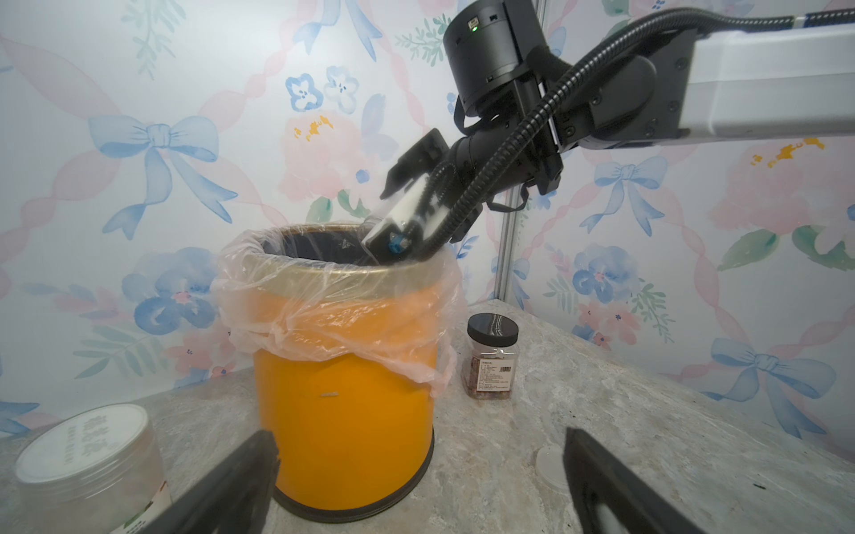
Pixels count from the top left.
Operator: If the gripper slid straight sideways into the loose translucent lid, which side of the loose translucent lid, as the camera sees it, would not take the hit, left or right?
Robot: Right
Operator: Scanning the camera image from right to left, does the loose translucent lid show up earlier than the gripper?
Robot: Yes
